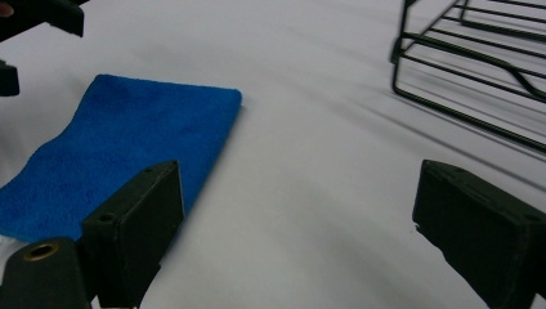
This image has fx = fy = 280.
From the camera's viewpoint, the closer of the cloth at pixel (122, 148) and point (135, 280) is point (135, 280).
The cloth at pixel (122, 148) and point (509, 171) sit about 25.9 cm from each other.
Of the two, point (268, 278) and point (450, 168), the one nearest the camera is point (450, 168).
